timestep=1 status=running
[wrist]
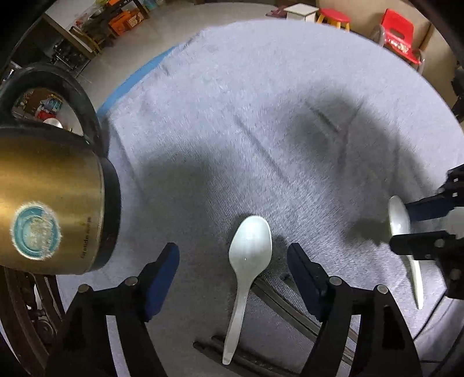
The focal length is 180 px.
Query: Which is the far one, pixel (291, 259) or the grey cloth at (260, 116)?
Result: It would be the grey cloth at (260, 116).
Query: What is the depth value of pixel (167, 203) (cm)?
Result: That's 13.9 cm.
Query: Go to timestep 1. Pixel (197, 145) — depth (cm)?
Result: Close to 14.1 cm.
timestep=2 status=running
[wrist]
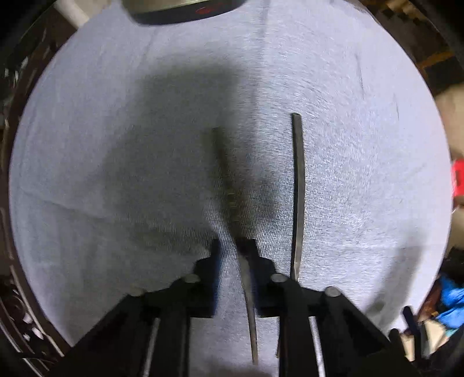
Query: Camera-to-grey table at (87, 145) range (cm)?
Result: That's 10.8 cm.
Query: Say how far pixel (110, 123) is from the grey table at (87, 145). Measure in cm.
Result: It comes to 3.0 cm.
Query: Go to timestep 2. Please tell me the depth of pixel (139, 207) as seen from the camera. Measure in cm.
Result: Close to 11.4 cm.
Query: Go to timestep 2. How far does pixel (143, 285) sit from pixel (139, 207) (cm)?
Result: It's about 6.5 cm.
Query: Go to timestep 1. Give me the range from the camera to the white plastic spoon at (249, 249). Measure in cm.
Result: Maybe 11.7 cm.
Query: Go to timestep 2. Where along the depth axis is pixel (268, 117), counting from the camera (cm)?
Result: I'd estimate 11.0 cm.
